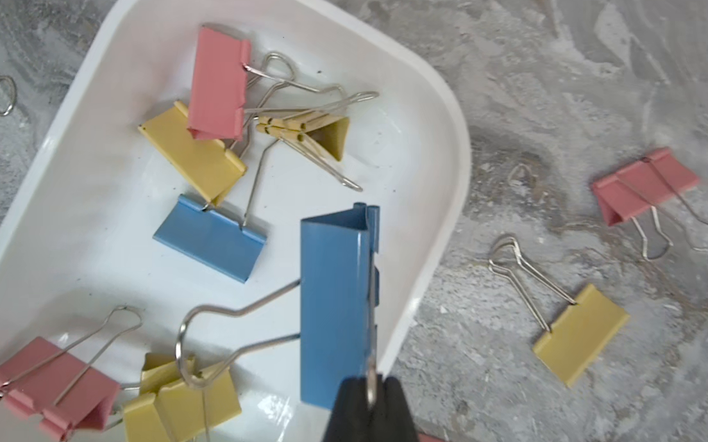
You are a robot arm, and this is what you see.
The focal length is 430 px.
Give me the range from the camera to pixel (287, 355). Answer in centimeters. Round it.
~25 cm

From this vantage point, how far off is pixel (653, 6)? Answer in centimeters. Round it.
~24 cm

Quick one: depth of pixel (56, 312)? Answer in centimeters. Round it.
~23 cm

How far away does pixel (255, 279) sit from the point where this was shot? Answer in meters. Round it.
~0.25 m

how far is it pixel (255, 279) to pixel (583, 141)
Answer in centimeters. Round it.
~20 cm

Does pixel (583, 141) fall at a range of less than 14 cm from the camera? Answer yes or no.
no

